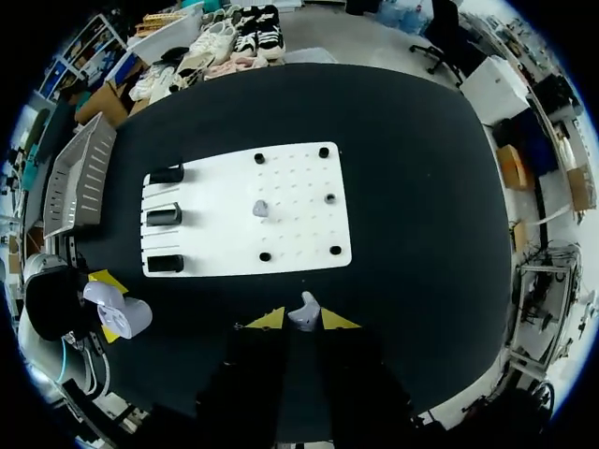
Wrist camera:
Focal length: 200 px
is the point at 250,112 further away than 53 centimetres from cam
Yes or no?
no
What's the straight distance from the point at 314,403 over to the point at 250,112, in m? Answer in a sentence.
In the real scene, the point at 314,403 and the point at 250,112 are separated by 0.457 metres, point to point.
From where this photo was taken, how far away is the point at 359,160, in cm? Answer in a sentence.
In camera coordinates, the point at 359,160 has a depth of 24.3 centimetres.
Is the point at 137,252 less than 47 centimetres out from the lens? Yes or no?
yes
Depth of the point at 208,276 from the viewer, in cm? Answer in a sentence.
From where the picture was taken, the point at 208,276 is about 22.6 centimetres away.
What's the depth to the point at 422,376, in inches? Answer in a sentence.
From the viewpoint of this photo, the point at 422,376 is 8.9 inches away.
